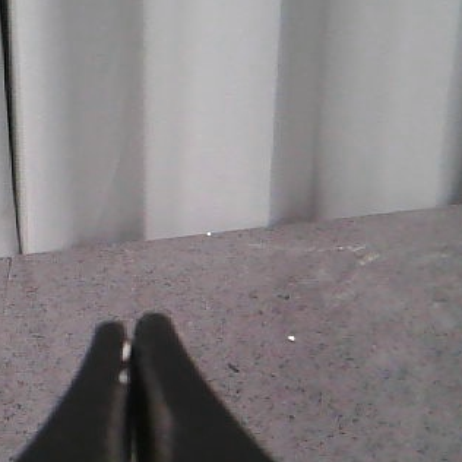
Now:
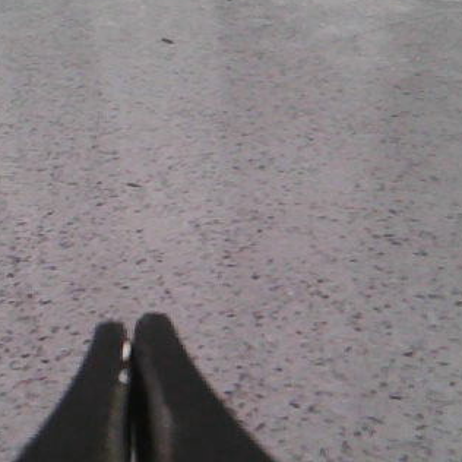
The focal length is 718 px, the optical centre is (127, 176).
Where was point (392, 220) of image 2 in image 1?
out of view
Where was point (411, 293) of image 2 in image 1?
out of view
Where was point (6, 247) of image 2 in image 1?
out of view
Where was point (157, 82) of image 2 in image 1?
hidden
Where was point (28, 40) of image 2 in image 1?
hidden
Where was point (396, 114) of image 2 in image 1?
out of view
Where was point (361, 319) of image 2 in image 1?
out of view
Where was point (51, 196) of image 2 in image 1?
out of view
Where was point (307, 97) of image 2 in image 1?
out of view
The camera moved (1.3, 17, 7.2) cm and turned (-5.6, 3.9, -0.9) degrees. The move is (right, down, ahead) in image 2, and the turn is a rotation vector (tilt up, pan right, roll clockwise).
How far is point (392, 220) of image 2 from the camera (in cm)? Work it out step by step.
In image 1: out of view, so can't triangulate
Estimated depth ≈ 26.7 cm
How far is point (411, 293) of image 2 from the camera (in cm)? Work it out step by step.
In image 1: out of view, so can't triangulate
Estimated depth ≈ 23.2 cm
